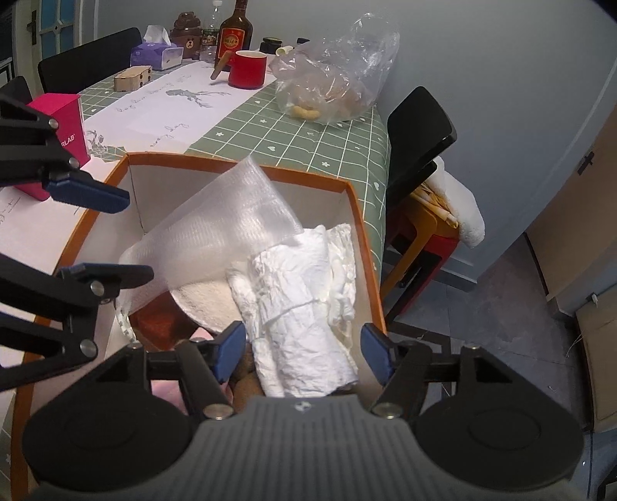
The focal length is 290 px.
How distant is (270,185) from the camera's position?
21.6 centimetres

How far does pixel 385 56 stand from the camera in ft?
2.056

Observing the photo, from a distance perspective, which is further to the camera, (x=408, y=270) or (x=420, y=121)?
(x=408, y=270)

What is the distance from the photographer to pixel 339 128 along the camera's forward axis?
57.9 cm

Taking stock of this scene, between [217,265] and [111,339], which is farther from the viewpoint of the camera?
[111,339]

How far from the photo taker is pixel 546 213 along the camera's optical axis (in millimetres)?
1820

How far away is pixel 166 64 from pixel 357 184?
2.270 ft

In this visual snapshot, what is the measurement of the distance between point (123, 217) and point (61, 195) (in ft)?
0.487

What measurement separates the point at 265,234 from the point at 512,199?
1224 mm

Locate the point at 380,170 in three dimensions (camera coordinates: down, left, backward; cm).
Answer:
(-16.9, -14.4, -51.5)

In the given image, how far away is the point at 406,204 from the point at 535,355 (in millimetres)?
1414

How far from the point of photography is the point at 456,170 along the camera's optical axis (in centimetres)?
96.3

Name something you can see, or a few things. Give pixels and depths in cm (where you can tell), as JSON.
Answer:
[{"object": "small wooden box", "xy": [133, 78], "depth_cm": 50.6}, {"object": "white mesh cloth", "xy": [227, 223]}, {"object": "clear plastic bag", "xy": [336, 73]}, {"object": "red mug", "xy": [246, 69], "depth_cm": 58.0}, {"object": "pink carton", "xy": [65, 123]}, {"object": "orange-rimmed box", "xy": [368, 262], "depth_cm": 20.1}]

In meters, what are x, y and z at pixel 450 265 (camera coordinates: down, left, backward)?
(0.031, -0.748, -1.346)

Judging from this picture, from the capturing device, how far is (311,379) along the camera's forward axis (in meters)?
0.141

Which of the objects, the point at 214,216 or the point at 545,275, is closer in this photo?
the point at 214,216

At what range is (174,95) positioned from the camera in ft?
1.756

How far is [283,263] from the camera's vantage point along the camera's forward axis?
0.595ft
